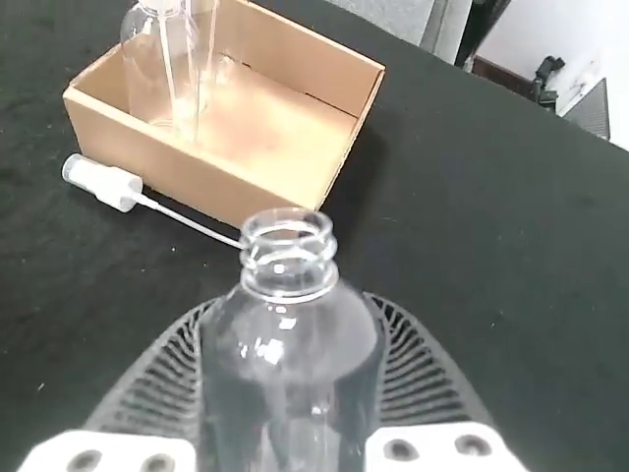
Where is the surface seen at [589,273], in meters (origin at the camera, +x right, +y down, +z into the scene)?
(0.200, 0.030, 0.319)

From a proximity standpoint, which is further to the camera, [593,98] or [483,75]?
[483,75]

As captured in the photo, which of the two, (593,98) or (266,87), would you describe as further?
(593,98)

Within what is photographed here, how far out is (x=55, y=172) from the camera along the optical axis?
28.1cm

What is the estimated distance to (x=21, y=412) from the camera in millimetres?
211

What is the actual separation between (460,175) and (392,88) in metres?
0.100

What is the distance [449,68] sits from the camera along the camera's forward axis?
41.3cm

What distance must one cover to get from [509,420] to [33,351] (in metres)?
0.258

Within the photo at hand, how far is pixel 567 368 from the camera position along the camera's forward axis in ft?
0.907

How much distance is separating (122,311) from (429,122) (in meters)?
0.274

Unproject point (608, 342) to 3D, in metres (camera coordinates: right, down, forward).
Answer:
(0.196, 0.073, 0.292)

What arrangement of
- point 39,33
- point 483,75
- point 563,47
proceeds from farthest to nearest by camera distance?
point 483,75 → point 563,47 → point 39,33

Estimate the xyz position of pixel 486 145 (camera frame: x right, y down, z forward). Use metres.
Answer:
(0.147, -0.072, 0.369)

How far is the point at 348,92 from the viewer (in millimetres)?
349

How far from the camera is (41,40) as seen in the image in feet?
1.125

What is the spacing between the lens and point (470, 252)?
0.308 meters

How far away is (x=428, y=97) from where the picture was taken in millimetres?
386

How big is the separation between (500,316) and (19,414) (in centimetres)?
27.3

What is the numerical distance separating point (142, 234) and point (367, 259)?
14.1 cm

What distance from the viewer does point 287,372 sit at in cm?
9.6

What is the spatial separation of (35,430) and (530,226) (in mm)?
331

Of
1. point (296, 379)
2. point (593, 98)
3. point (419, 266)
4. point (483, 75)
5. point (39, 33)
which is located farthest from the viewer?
point (483, 75)

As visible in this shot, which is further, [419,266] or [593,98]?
[593,98]
